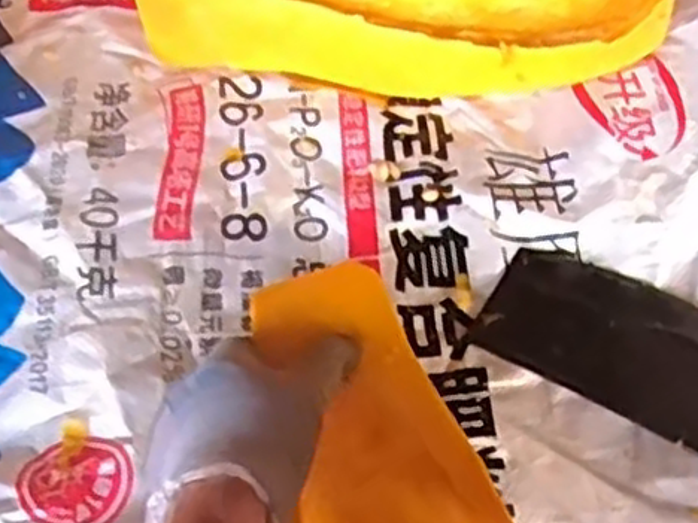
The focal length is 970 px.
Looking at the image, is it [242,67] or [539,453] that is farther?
[242,67]

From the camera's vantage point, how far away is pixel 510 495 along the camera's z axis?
52.4 centimetres

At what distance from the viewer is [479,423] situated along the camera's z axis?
21.31 inches

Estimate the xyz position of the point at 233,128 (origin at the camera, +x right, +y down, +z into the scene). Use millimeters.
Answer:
(-75, -87, 645)

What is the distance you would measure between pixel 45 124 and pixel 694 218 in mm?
418

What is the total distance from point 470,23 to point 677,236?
210 millimetres

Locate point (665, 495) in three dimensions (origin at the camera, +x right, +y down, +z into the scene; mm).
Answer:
(175, 130, 525)

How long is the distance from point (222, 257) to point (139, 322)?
65mm

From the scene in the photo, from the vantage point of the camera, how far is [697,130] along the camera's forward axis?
624 millimetres

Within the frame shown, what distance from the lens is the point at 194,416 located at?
46.4cm

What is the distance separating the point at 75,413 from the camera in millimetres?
529

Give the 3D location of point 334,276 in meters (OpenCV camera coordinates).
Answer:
(-0.008, 0.008, 0.549)

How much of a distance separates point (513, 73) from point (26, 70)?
1.077ft

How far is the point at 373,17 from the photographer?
66.7cm

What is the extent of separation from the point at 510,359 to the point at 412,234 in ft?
0.34

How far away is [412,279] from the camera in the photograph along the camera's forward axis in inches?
23.28

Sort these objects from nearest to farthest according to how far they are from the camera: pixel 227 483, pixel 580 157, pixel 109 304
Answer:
pixel 227 483 < pixel 109 304 < pixel 580 157

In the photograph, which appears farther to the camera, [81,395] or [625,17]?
[625,17]

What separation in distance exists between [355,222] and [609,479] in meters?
0.22

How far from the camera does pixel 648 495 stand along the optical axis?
527 mm

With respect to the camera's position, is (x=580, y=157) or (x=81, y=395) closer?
(x=81, y=395)

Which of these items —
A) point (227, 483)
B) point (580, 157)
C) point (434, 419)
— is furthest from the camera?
point (580, 157)

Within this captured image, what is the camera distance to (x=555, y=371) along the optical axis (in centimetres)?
56.0
